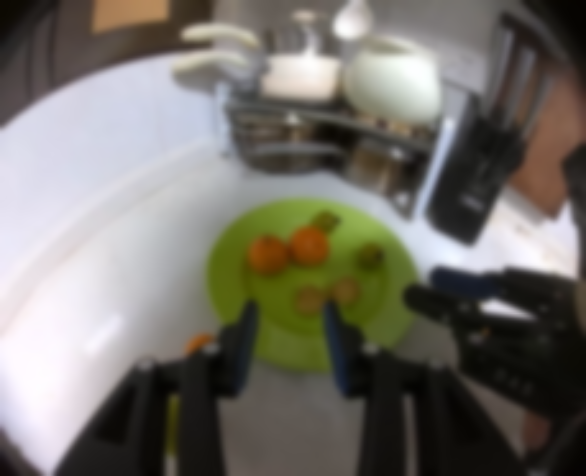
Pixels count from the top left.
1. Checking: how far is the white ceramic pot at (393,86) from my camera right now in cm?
20.4cm.
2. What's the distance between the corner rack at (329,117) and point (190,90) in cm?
26.8cm.
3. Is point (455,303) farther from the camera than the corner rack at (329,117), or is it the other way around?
The corner rack at (329,117).
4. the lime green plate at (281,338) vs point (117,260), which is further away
Point (117,260).
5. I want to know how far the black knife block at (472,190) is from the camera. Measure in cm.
24.2cm.
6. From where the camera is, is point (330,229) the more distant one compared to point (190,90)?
No.
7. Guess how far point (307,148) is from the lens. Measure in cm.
32.4cm.
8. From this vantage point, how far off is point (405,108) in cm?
22.0cm.
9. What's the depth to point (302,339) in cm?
17.5cm.
